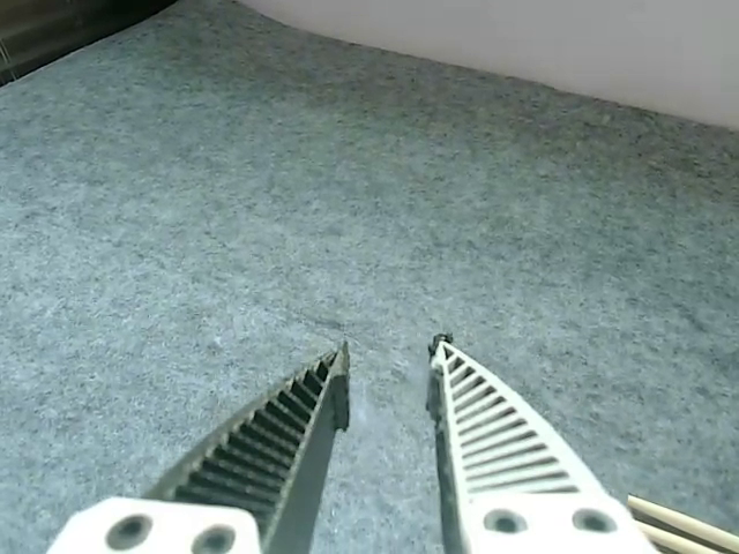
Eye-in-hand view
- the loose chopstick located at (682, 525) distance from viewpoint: 19.5 centimetres
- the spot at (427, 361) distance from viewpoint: 24.8 centimetres
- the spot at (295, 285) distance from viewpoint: 28.0 centimetres
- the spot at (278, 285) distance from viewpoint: 27.9 centimetres
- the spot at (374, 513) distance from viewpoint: 20.0 centimetres
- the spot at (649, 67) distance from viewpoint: 39.4 centimetres
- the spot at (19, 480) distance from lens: 20.6 centimetres
